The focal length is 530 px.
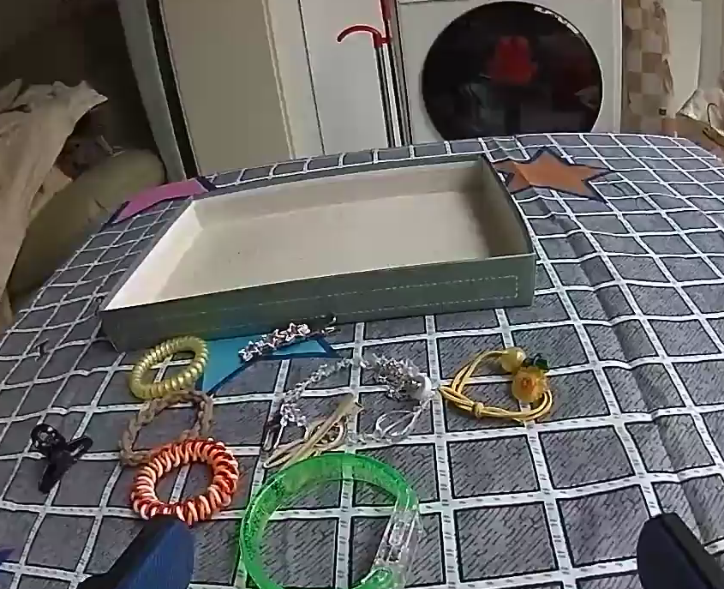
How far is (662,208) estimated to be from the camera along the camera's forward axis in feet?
1.351

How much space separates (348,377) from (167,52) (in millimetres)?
1179

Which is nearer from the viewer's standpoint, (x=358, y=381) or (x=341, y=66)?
(x=358, y=381)

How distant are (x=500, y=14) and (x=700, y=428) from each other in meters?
1.308

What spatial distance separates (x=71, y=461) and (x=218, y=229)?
29.3 centimetres

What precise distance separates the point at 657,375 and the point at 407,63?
1277mm

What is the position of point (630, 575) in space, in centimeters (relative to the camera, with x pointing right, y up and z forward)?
(9.9, -10.2, 15.6)

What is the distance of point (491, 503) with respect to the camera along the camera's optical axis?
0.199 m

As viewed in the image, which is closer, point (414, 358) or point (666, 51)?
point (414, 358)

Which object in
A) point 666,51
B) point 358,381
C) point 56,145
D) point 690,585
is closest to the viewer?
point 690,585

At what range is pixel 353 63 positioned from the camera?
1.391m

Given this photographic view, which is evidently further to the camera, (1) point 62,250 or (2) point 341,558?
(1) point 62,250

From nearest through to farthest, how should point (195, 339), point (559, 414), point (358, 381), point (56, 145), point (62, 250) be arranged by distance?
1. point (559, 414)
2. point (358, 381)
3. point (195, 339)
4. point (62, 250)
5. point (56, 145)

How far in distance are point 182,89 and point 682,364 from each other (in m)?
1.244

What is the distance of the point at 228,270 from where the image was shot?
41.6cm

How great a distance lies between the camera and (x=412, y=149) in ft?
2.056

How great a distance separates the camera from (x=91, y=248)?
1.828 ft

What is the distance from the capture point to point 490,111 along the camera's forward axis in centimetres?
135.9

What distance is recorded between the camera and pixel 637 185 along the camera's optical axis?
18.19 inches

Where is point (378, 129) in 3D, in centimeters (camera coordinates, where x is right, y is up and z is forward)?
(4.0, 48.0, 148.5)

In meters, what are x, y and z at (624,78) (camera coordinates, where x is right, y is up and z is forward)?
(0.722, 0.646, 1.289)

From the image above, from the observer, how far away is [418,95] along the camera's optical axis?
1375 mm

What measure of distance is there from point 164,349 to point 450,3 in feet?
4.115
